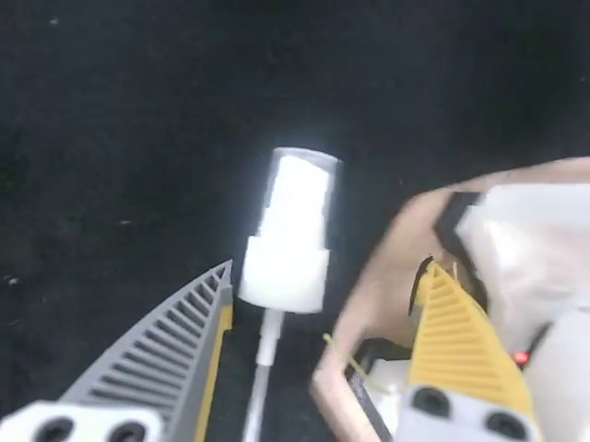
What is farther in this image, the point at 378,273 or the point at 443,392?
the point at 378,273

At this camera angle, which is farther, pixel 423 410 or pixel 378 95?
pixel 378 95

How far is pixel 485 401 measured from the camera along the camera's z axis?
0.261ft

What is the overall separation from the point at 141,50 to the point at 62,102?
29 mm

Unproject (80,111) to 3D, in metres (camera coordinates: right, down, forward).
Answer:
(-0.062, -0.031, 0.128)

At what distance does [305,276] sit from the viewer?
11.2 centimetres

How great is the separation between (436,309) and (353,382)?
4.5 centimetres

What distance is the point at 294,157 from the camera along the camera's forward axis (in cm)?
11.6

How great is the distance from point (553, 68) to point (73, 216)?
165 mm

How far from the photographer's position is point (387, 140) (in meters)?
0.139

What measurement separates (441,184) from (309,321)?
0.064m

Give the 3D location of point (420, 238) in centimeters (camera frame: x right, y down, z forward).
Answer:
(4.6, 0.8, 14.0)

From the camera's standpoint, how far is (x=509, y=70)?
14.3 centimetres

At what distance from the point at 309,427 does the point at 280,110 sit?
0.340 ft

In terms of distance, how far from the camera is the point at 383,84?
13.8cm

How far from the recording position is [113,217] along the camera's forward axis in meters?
0.129

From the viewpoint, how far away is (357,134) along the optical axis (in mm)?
137

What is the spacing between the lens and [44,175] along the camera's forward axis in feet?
0.418

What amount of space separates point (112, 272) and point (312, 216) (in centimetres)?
6.4

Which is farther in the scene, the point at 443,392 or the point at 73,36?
the point at 73,36

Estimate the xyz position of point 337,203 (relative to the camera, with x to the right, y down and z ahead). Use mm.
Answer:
(18, -4, 137)
